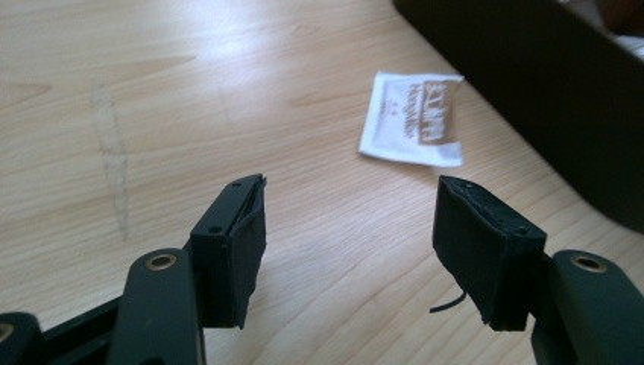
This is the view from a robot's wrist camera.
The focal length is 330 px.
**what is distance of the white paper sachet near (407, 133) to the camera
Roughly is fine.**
17 cm

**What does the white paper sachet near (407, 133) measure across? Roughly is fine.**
4 cm

